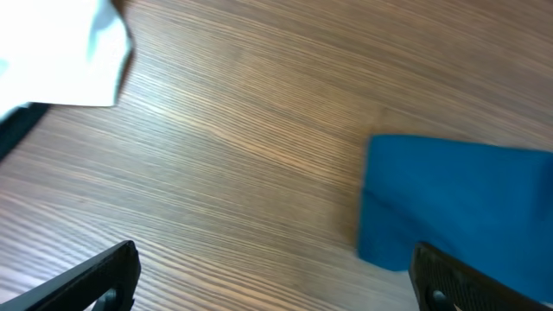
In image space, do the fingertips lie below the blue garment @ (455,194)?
yes
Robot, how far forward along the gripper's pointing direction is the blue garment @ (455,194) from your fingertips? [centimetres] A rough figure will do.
19
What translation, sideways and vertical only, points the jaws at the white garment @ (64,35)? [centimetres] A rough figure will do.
left: 19, then up: 6
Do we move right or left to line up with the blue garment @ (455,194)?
right
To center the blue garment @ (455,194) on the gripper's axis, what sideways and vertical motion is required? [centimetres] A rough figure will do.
right: 20, then down: 10
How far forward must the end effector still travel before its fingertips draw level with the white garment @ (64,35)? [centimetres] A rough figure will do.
20
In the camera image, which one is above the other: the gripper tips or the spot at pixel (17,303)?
the gripper tips
